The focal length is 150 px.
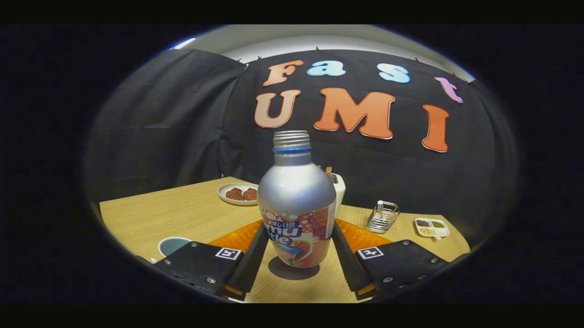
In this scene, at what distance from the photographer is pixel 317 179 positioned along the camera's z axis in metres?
0.11

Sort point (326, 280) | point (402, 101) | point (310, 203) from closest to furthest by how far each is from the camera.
point (310, 203), point (326, 280), point (402, 101)

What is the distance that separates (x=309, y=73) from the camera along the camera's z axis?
2.265ft

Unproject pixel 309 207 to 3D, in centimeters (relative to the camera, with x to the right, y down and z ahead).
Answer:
(0.9, 3.0, 10.1)

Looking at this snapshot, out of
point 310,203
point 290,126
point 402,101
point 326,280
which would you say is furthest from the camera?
point 290,126

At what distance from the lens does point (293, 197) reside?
100 mm

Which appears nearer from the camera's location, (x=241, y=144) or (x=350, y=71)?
(x=350, y=71)

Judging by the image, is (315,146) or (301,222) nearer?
(301,222)

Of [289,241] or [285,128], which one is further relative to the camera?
[285,128]

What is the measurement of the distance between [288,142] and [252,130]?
90.5 centimetres

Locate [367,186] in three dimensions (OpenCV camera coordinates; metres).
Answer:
(0.351, 0.095, 0.686)

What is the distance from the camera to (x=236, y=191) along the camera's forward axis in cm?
57.4

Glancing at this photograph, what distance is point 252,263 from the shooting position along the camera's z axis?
0.08 meters

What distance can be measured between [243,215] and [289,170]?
39.9cm

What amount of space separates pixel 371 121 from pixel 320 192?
0.68 m

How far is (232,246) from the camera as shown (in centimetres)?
9.0

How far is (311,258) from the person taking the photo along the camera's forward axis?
125 millimetres

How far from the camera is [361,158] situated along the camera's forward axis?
0.68m

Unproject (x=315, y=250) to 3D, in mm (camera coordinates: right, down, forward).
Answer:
(17, 87, 121)

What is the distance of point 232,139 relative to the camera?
0.94 metres

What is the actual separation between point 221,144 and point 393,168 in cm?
104.4

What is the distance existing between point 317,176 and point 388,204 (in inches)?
18.77

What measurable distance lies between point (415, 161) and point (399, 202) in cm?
24.7
